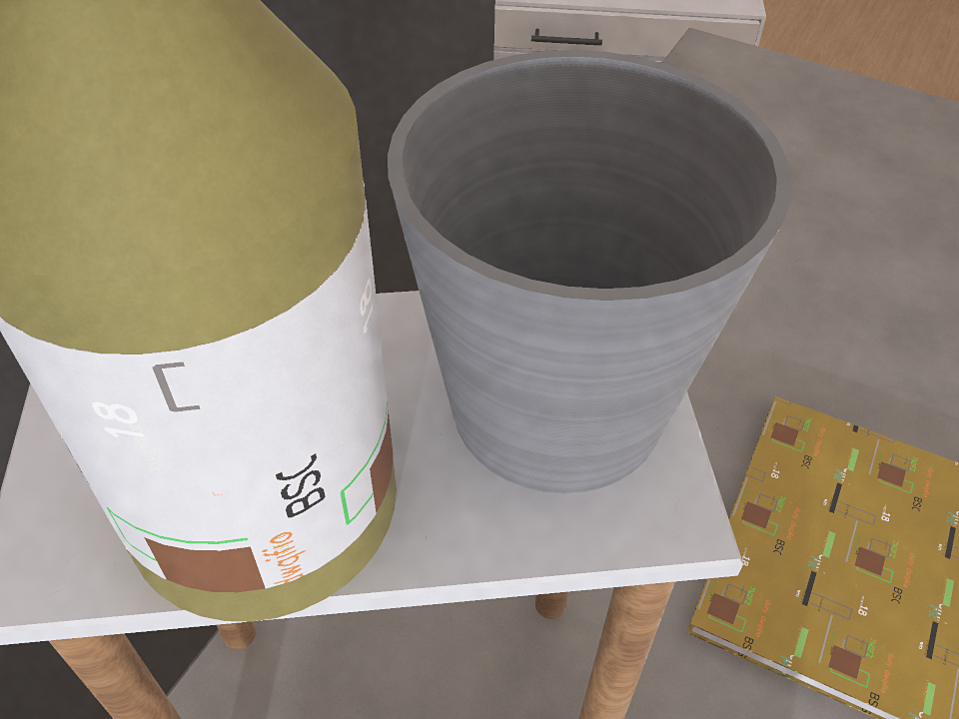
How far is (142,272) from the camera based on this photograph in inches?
5.01

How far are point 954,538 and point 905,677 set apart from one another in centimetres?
8.4

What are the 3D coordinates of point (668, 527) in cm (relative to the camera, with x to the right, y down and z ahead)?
(4.7, 4.2, 22.8)

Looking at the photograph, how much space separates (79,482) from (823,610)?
0.34m

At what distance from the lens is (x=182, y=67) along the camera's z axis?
0.12 meters

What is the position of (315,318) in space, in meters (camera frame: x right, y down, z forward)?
(-0.027, -0.007, 0.152)

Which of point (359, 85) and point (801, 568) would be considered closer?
point (801, 568)

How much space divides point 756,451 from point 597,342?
33.9cm

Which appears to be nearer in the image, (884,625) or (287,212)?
(287,212)

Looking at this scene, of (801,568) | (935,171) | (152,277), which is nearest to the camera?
(152,277)

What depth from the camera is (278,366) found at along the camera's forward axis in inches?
5.98

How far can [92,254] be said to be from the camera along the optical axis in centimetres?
12.6

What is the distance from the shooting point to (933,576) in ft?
1.44

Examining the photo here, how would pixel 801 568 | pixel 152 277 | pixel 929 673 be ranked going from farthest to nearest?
pixel 801 568
pixel 929 673
pixel 152 277

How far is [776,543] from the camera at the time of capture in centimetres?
44.9

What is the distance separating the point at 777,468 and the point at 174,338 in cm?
40.1

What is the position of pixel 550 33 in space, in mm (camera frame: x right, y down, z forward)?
(135, -615, 1719)

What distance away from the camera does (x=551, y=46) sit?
68.45 inches

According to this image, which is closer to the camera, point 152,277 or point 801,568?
point 152,277

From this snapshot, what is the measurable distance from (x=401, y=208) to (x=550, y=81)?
63 mm

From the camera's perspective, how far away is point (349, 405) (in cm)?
17.6

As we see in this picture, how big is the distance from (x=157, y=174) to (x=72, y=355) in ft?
0.11

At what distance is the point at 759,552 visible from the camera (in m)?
0.45
